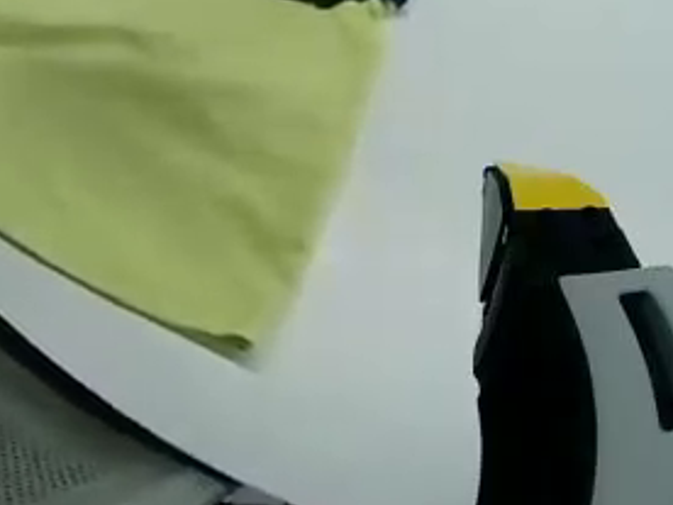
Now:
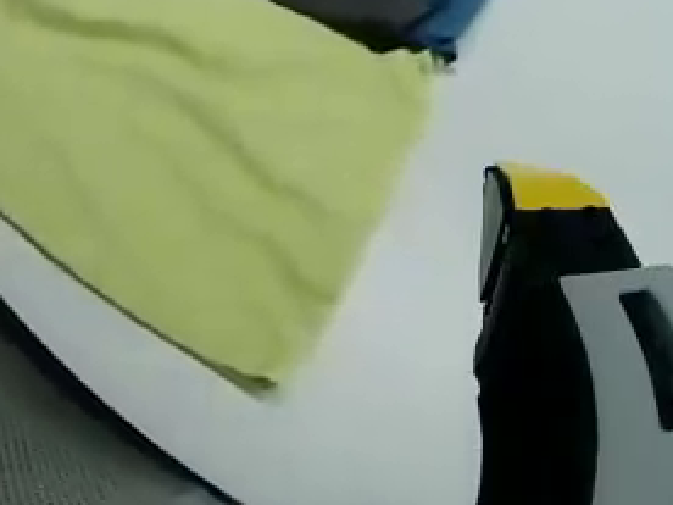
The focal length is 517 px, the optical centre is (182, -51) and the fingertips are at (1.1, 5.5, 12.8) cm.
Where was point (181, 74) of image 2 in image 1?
[137, 63]
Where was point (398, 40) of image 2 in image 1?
out of view
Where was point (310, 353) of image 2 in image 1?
[286, 309]
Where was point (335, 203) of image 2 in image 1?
[296, 157]
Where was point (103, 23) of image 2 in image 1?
[61, 29]
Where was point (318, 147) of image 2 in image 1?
[272, 105]
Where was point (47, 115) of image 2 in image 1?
[13, 119]
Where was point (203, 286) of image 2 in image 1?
[167, 253]
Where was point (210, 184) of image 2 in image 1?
[169, 156]
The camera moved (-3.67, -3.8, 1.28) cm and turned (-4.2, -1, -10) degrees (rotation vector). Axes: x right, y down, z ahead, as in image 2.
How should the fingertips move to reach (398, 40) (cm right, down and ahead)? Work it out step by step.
In image 1: out of view, so can't triangulate
Depth by eye ≈ 33.9 cm
Right of the camera ≈ 15.3 cm
Down from the camera ≈ 6.4 cm
From the fingertips = (right, down, depth) - fingertips = (15.3, 6.4, 33.9) - (1.1, 5.5, 12.8) = (14.2, 0.9, 21.1) cm
Between the fingers? no
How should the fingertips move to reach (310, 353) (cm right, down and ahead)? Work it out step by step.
In image 1: (286, 309)
Lens distortion: too large to triangulate
Depth by eye ≈ 17.7 cm
Right of the camera ≈ 5.8 cm
Down from the camera ≈ 18.5 cm
From the fingertips = (right, down, depth) - fingertips = (5.8, 18.5, 17.7) - (1.1, 5.5, 12.8) = (4.7, 13.0, 4.9) cm
Between the fingers? no
